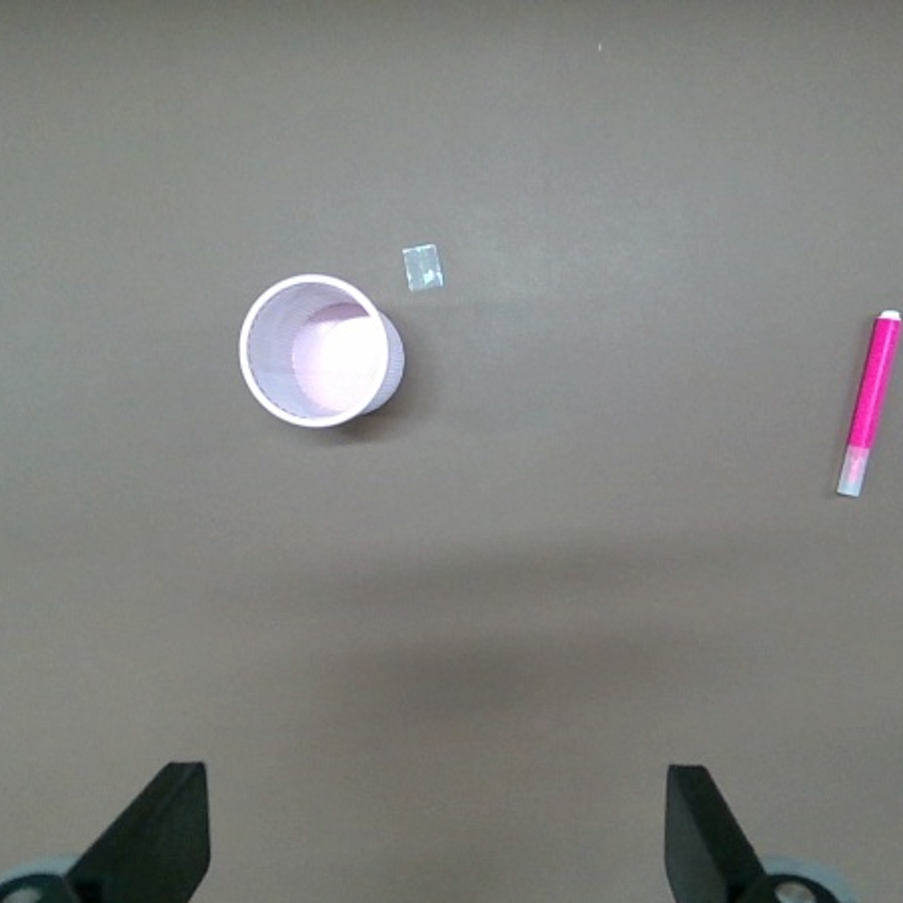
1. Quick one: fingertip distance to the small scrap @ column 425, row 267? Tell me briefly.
The distance separating the small scrap @ column 425, row 267 from the fingertips is 43.3 centimetres.
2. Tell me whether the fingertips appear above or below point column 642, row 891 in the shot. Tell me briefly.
In the shot, the fingertips are above point column 642, row 891.
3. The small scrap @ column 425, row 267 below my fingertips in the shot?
No.
